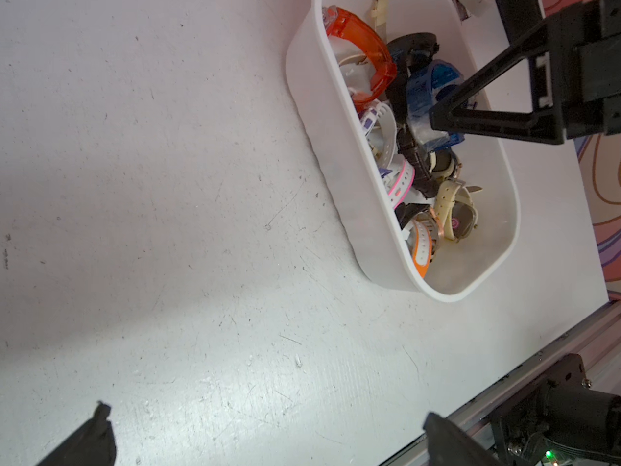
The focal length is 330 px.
gripper pushed 50 centimeters where it points... still short of the white storage box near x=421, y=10? no
To have my jaws aim straight at the white storage box, which way in my camera view: up or down? Up, in the camera frame.
Is the white storage box to your left, gripper-wise? no
